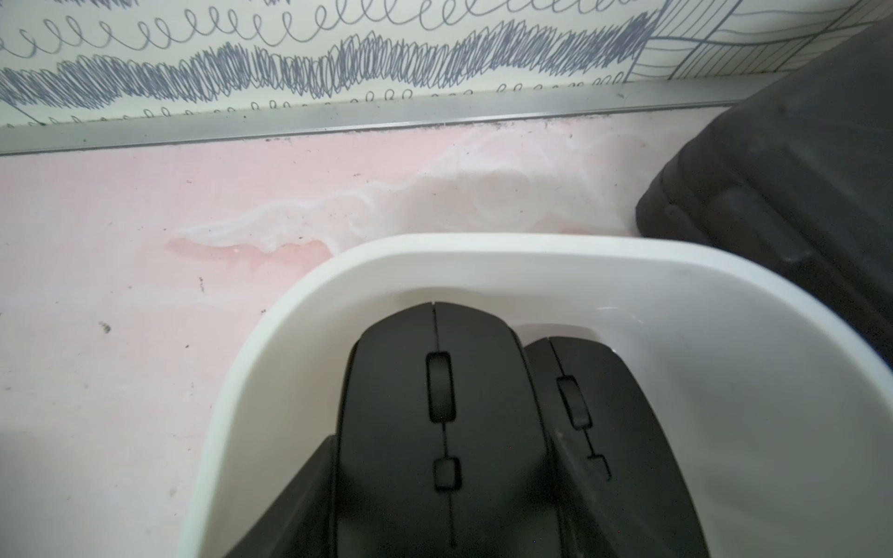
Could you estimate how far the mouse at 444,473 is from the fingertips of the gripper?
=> 0.024 m
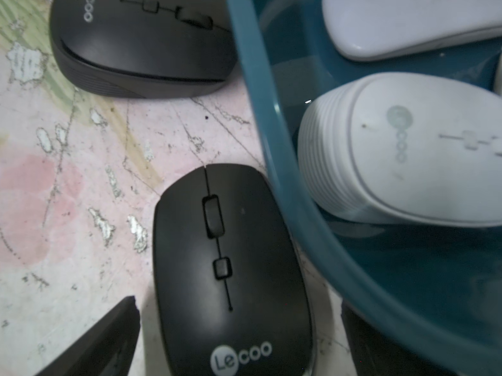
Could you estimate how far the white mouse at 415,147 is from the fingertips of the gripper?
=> 0.091 m
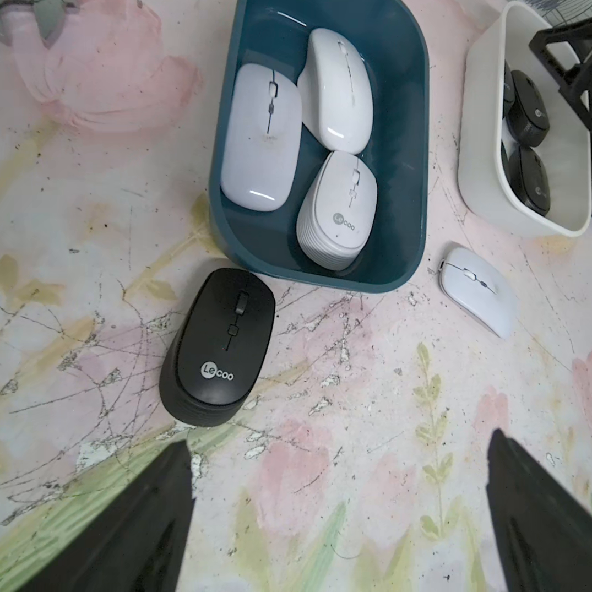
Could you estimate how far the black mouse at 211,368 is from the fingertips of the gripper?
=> 0.159 m
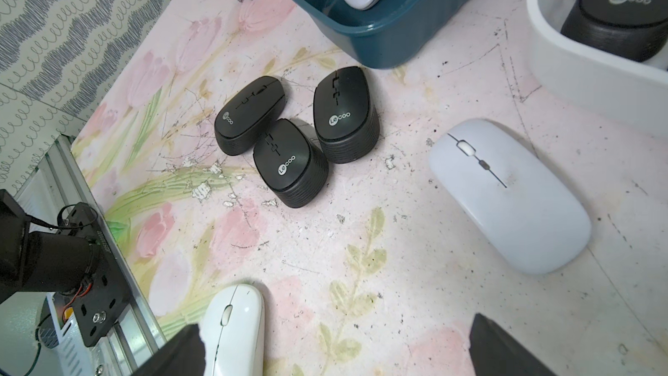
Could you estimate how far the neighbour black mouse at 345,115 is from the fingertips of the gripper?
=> 0.184 m
